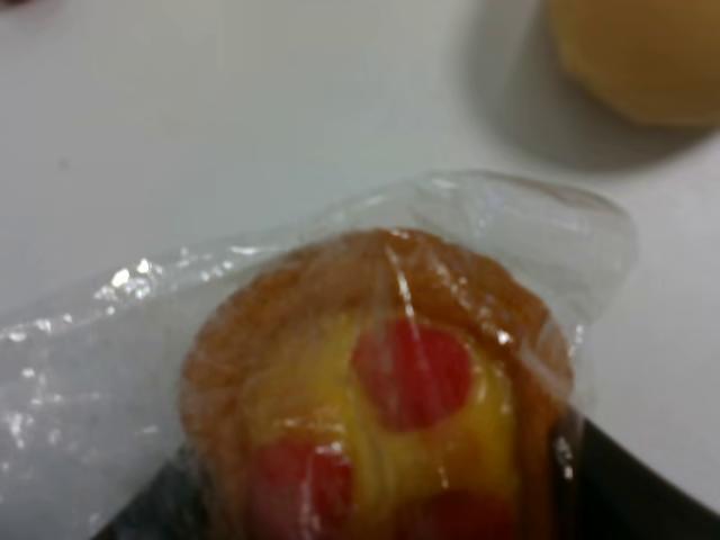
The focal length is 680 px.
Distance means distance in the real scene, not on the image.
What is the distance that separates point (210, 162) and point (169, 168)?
1.0 cm

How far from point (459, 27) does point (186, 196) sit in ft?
0.27

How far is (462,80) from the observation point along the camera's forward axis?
17.2 centimetres

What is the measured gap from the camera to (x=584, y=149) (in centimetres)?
16.7

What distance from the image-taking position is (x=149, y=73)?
176 millimetres

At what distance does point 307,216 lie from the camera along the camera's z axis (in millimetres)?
167

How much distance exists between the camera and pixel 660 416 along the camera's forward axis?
0.509 feet

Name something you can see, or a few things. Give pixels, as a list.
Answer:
- round orange-brown cookie [388, 395]

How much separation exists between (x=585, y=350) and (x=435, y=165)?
0.06 meters

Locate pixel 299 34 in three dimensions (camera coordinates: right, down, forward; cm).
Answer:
(-1.7, -6.1, 17.6)

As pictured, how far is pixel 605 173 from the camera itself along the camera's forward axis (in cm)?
16.6

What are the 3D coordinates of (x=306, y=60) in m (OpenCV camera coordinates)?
(-0.015, -0.054, 0.175)

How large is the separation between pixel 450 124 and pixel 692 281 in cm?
6.8

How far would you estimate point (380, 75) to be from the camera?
0.17m

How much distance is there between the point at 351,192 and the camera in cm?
16.7
